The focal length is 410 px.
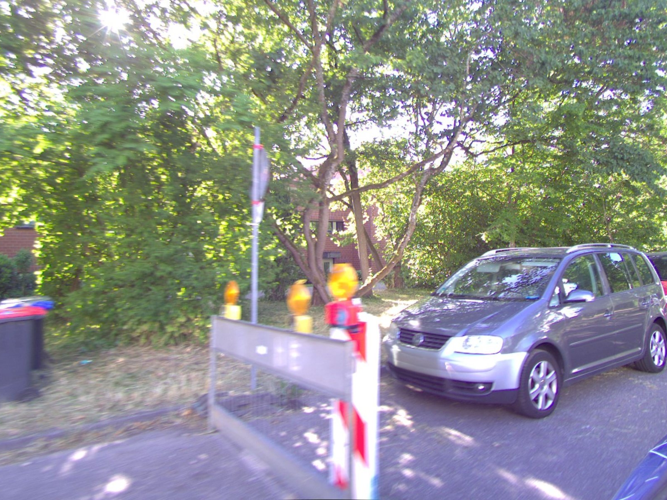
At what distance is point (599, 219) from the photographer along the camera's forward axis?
1571 cm

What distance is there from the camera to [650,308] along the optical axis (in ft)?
17.3

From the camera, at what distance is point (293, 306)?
10703mm

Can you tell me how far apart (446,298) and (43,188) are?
6577 millimetres

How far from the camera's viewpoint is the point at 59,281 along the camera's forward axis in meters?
9.73

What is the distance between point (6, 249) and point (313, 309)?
16.1 meters

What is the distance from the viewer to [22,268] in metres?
15.9

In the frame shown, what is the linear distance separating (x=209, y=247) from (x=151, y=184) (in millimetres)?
1409

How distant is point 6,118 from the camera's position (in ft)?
17.8

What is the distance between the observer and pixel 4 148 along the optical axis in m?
5.05

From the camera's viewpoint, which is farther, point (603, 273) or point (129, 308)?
point (129, 308)

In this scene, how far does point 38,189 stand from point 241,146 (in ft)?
10.0

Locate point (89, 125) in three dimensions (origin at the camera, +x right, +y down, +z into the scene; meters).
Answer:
(-2.73, -1.34, 4.60)

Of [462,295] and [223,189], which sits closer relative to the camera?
[462,295]

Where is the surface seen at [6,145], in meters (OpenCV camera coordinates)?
(-3.81, -1.17, 4.78)

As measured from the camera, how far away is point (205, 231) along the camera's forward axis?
599 cm

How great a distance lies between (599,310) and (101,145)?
5.69m

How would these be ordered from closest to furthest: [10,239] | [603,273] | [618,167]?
[603,273] < [618,167] < [10,239]

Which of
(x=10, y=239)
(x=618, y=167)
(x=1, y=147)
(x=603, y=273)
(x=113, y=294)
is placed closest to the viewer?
(x=603, y=273)

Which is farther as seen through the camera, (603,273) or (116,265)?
(116,265)

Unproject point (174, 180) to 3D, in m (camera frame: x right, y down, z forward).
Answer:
(-2.14, -0.90, 5.54)

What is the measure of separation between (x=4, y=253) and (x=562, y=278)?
64.4 feet

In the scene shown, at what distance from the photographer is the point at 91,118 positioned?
4.22 meters
